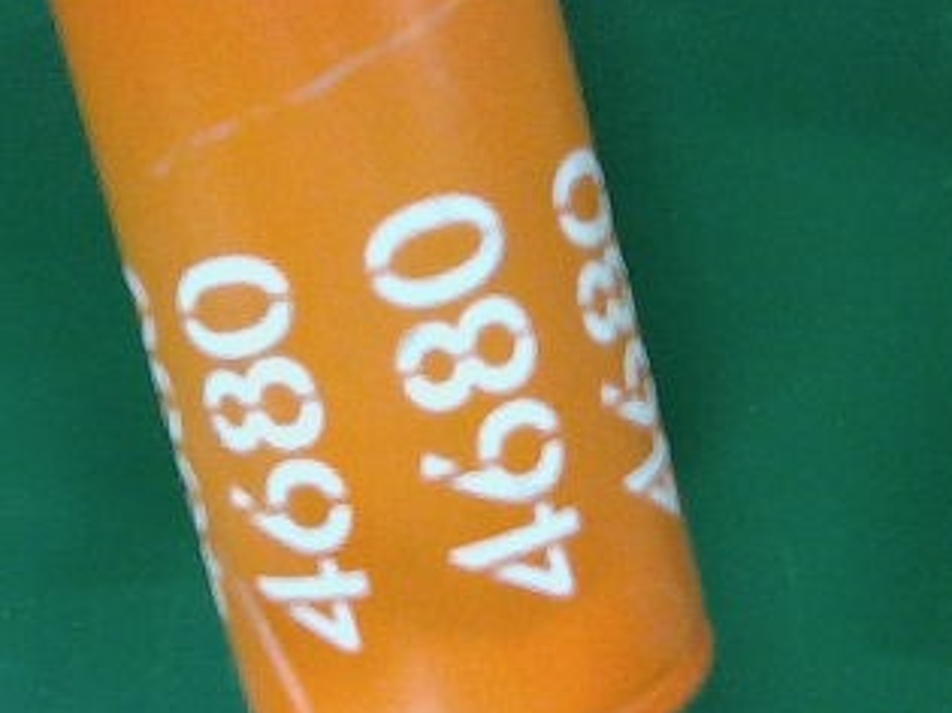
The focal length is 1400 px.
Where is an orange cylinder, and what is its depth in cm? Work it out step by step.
Location: (373, 300)
Opposite edges: (154, 386), (622, 263)
Apparent size = sqrt((622 - 154)**2 + (386 - 263)**2) = 484 px
True size ~ 4.5 cm
Distance = focal length * true size / apparent size = 1400 * 4.5 / 484 = 13.0 cm
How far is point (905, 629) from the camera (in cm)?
15.7
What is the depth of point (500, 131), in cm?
12.0
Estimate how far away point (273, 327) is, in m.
0.12
